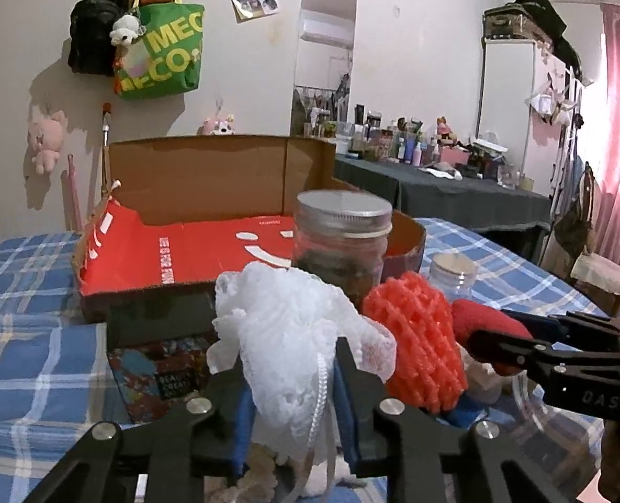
Q: What depth would a depth sensor at the camera report for the point at column 167, row 68?
A: 92.4 centimetres
Q: Looking at this photo, is the point at column 87, row 93 farther from the camera than the point at column 562, row 253? Answer yes or no.
A: no
Q: In three-dimensional space, how far apart are the point at column 248, row 322 and the point at column 30, row 234?
A: 155.8 centimetres
